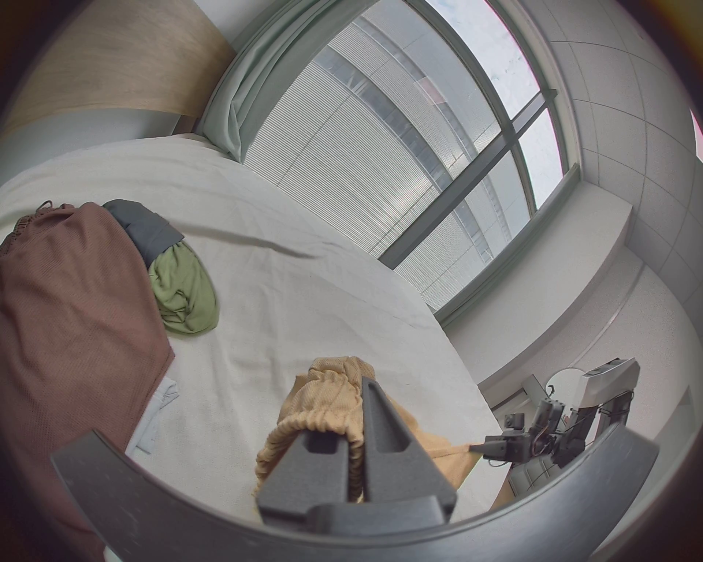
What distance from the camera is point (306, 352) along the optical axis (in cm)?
32.7

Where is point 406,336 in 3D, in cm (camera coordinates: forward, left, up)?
(70.3, -21.4, -21.3)

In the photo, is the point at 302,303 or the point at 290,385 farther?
the point at 302,303

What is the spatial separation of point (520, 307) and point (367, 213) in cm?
175.4

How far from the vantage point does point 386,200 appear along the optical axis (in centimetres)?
126.6

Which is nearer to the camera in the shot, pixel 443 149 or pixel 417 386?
pixel 417 386

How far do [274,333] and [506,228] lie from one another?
7.370 feet

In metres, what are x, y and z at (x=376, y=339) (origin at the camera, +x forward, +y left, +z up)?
(0.532, -0.074, -0.169)

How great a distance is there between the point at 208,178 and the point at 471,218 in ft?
5.952

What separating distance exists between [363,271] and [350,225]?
53.0cm

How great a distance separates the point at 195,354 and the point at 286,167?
111.8cm

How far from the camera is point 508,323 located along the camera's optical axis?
4.992 ft

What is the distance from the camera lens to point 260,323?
0.988 ft

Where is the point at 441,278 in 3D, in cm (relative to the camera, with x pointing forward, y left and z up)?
(176.0, -88.9, 2.7)

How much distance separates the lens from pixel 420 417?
39.0 centimetres

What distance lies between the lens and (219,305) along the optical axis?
257mm

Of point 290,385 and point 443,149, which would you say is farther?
point 443,149

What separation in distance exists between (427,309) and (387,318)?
0.847 metres

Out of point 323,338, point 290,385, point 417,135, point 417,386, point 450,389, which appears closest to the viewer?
point 290,385

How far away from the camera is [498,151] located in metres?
1.085

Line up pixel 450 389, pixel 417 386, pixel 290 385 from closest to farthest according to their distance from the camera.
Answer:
1. pixel 290 385
2. pixel 417 386
3. pixel 450 389

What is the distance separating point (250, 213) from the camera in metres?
0.537

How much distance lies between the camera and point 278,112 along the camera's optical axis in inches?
30.42
